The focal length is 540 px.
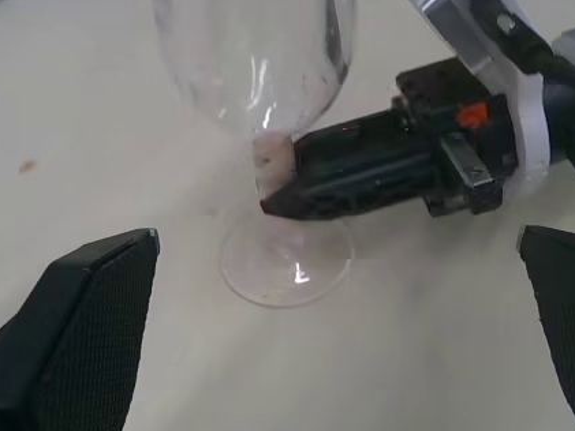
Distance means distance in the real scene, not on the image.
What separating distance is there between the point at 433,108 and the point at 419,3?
48 millimetres

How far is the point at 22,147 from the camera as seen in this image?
1.171ft

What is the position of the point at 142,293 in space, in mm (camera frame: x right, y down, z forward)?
(-26, 14, 96)

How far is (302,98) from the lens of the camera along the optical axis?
17.8 centimetres

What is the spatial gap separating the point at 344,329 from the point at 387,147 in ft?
0.276

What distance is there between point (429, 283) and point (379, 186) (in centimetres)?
6.3

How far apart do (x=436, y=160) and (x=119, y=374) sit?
0.543ft

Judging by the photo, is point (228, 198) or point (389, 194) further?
point (228, 198)

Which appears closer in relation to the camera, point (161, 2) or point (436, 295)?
point (161, 2)

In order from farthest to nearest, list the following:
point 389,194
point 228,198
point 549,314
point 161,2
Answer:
point 228,198, point 389,194, point 161,2, point 549,314

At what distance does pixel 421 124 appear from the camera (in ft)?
0.715

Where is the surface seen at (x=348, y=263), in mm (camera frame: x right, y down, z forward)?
(31, 24, 270)

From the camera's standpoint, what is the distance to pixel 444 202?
23.1 centimetres

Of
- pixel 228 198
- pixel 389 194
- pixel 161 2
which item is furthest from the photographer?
pixel 228 198

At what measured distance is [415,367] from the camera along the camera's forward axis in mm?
228

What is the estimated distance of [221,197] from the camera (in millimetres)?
312

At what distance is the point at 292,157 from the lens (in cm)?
22.8

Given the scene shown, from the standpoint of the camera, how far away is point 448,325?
9.42 inches

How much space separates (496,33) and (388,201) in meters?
0.084

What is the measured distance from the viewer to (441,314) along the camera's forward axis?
0.243 meters

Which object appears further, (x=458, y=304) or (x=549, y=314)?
(x=458, y=304)

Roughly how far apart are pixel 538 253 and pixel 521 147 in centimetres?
12.0

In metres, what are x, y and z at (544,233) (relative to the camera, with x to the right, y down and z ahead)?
(0.046, 0.003, 0.095)
